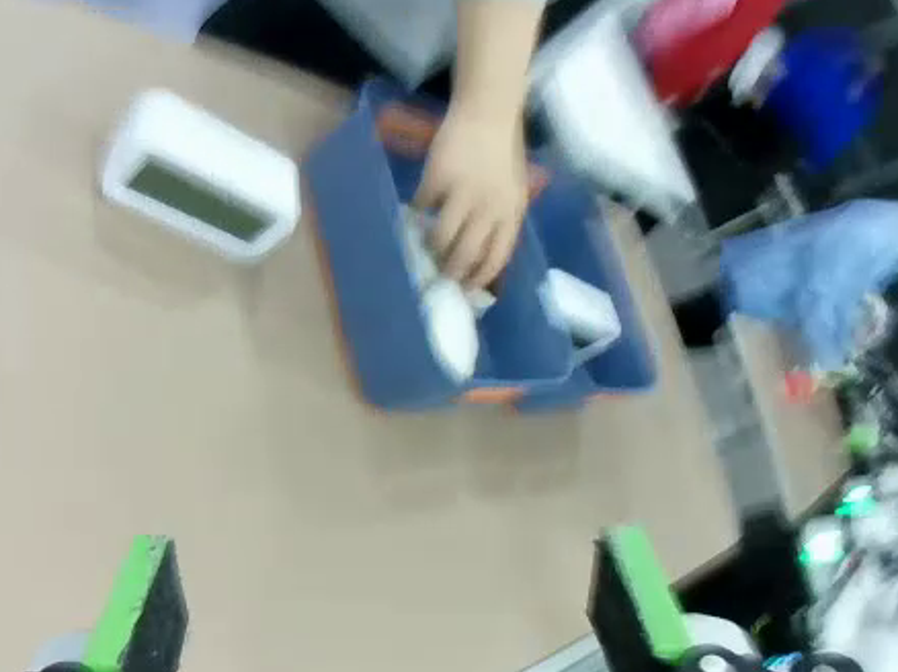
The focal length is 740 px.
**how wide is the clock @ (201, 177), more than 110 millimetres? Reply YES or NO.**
NO

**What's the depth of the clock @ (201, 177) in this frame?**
~0.476 metres

